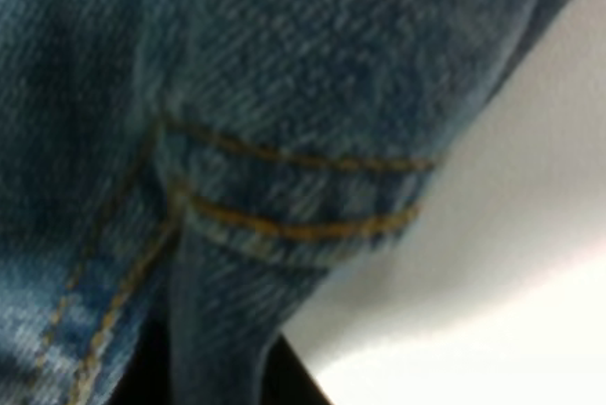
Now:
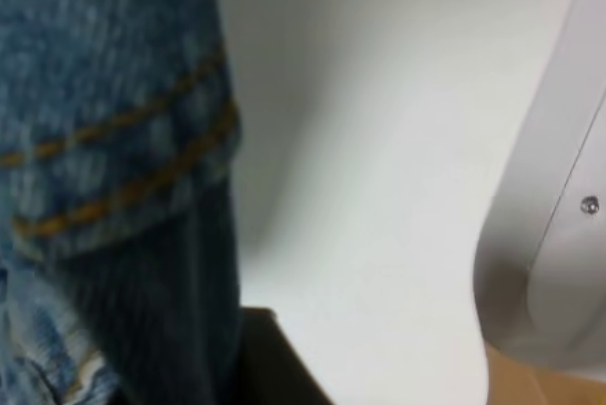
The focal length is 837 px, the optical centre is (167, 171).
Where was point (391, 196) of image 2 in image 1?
out of view
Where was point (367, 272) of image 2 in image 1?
out of view
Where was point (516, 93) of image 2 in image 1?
out of view
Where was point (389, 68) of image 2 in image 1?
out of view
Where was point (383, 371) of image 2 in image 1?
out of view
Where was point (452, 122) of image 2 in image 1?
out of view
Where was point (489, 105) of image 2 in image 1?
out of view
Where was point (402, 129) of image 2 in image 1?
out of view
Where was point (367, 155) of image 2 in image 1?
out of view
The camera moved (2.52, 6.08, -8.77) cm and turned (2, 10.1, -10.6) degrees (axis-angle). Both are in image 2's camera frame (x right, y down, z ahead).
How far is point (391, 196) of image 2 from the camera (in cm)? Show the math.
Same point in image 1: out of view, so can't triangulate
Depth by eye ≈ 23.4 cm
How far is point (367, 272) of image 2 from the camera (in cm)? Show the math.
Same point in image 1: out of view, so can't triangulate
Depth by eye ≈ 24.2 cm
